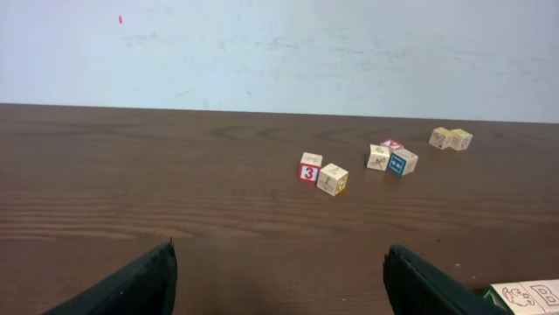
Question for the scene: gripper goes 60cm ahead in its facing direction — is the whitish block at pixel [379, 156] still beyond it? No
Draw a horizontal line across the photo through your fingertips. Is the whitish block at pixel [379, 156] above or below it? In the photo, the whitish block at pixel [379, 156] is above the fingertips.
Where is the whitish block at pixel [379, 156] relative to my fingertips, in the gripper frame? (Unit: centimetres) Using the gripper's own axes, the move from the fingertips to the whitish block at pixel [379, 156] is 15.3cm to the right, 12.0cm down and 33.0cm forward.
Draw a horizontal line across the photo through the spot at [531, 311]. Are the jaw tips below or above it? In the photo, the jaw tips are above the spot at [531, 311].
